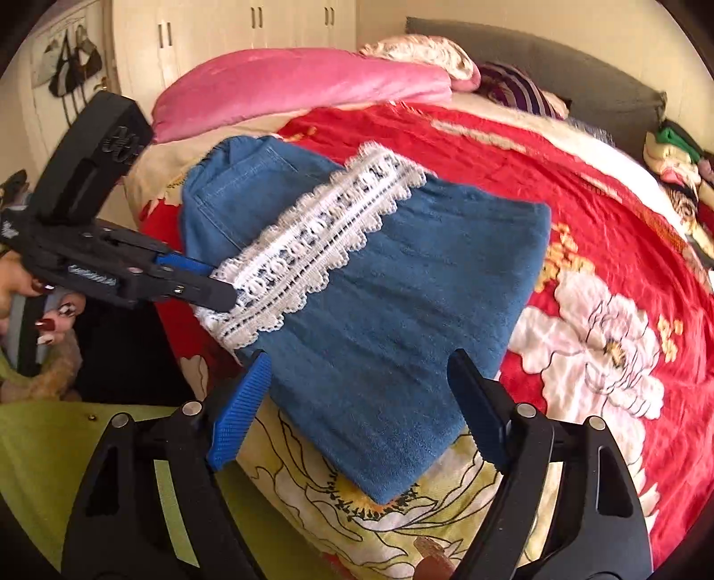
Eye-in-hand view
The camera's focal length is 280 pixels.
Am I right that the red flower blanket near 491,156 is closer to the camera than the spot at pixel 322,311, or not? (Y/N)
N.
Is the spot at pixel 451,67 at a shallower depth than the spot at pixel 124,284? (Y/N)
N.
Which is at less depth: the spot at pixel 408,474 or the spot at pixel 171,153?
The spot at pixel 408,474.
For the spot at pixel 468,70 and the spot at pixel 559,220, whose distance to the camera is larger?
The spot at pixel 468,70.
